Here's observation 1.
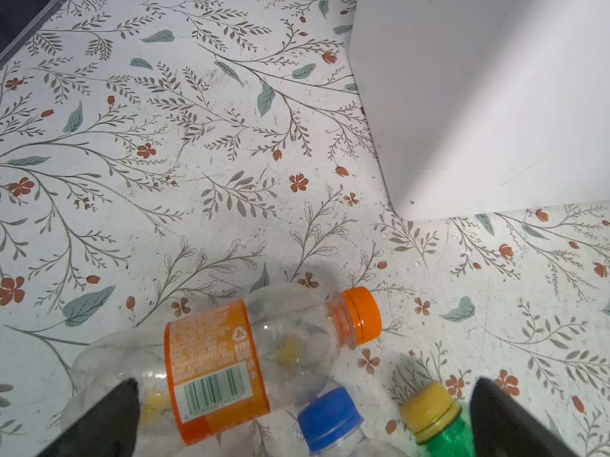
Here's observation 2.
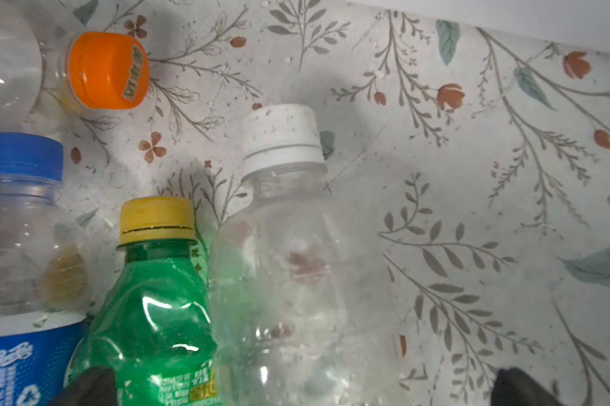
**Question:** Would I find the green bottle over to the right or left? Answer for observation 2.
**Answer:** Left.

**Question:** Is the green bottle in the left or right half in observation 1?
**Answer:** Right.

